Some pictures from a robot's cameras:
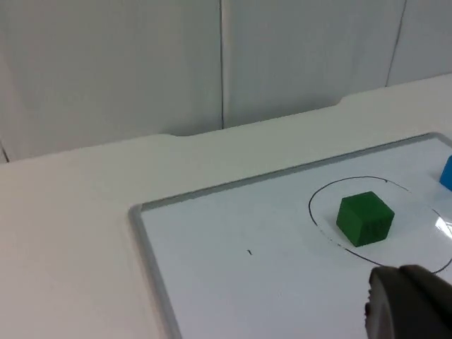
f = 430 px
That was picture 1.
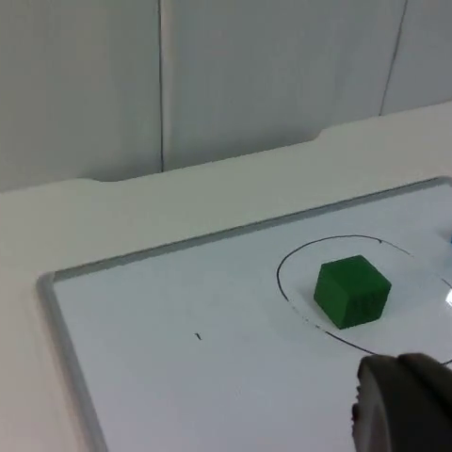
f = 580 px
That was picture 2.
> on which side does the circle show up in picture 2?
right
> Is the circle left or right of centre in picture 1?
right
